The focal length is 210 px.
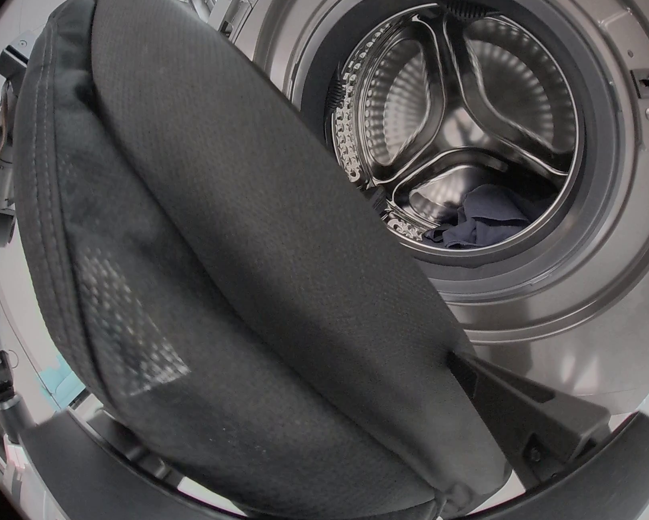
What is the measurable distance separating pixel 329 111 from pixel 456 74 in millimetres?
264

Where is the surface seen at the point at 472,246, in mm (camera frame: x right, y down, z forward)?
(196, -17, 235)

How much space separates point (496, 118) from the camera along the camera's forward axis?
0.242 m

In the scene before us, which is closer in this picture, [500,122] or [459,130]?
[500,122]

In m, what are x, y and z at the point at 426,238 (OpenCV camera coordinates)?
(0.236, -0.050, 0.447)

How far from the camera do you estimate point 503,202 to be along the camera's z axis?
232mm

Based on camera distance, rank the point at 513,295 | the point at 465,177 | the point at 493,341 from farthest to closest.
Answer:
1. the point at 465,177
2. the point at 493,341
3. the point at 513,295

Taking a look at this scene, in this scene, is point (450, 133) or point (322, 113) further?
point (450, 133)

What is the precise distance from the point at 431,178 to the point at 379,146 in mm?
153

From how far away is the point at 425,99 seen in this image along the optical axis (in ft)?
1.018

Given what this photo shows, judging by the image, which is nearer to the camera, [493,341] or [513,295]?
[513,295]

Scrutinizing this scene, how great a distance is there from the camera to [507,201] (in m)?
0.230

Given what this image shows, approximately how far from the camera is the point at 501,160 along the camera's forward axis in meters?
0.281

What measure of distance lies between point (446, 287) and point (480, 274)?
0.039m

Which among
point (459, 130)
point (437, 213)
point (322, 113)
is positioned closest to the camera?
point (322, 113)

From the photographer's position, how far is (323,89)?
197 mm

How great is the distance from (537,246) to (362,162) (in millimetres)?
440

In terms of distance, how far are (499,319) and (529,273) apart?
71 mm

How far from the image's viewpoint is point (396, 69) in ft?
1.051

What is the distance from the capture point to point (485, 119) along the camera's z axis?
25.4 centimetres

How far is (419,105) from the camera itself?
32.6 centimetres

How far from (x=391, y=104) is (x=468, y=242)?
1.166 ft

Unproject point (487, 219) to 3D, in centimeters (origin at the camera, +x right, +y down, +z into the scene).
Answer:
(23.0, -5.6, 23.9)
